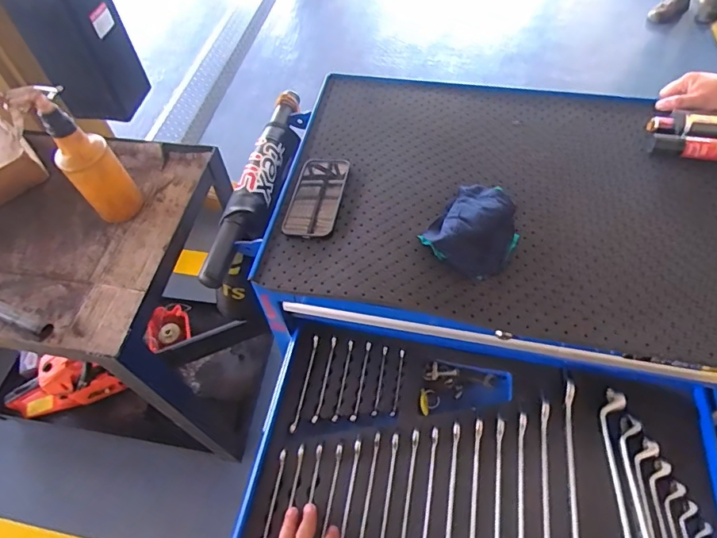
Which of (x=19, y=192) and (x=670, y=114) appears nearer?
(x=670, y=114)

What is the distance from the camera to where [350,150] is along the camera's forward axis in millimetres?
754

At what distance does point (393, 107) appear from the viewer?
800 millimetres

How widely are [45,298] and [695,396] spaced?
40.77 inches

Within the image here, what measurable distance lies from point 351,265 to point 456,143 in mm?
284

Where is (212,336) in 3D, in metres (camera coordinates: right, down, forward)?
(-0.466, 0.208, 1.525)

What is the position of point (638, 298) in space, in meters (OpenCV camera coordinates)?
(0.350, 0.034, 0.604)

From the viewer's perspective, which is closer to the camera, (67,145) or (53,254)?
(67,145)

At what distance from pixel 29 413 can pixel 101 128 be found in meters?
0.922

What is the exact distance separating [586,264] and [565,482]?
28.1cm

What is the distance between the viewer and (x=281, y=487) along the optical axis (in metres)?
0.654

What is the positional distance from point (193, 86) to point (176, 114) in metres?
0.216

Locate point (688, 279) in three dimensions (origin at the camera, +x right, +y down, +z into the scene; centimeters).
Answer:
(42.0, 1.1, 61.5)

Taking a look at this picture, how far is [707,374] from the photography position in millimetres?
587

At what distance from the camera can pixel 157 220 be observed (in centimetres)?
90.6

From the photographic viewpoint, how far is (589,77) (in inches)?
87.43

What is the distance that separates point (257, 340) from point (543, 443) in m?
1.083

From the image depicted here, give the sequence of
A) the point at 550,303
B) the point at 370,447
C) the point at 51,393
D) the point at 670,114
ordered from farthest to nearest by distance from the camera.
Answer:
the point at 51,393 → the point at 670,114 → the point at 370,447 → the point at 550,303

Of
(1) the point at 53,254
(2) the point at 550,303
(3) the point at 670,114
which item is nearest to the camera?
(2) the point at 550,303

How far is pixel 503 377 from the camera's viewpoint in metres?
0.736

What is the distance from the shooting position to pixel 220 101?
2383mm

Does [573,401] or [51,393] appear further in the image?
[51,393]

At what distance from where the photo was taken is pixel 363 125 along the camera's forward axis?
2.572ft
